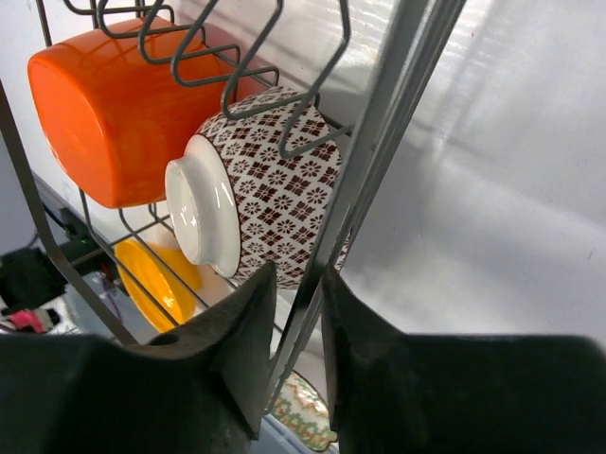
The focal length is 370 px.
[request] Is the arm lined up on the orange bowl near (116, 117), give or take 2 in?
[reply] No
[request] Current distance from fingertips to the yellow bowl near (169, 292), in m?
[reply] Around 0.321 m, I'd say.
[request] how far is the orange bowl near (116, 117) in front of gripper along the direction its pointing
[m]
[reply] Still 0.079 m.
